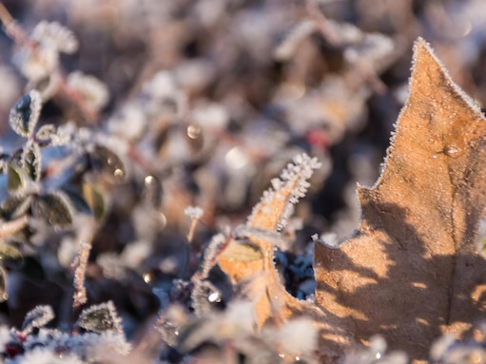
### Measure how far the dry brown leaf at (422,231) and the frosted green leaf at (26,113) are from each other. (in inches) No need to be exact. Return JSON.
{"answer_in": 5}

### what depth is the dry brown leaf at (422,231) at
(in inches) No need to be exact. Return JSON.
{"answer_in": 11}

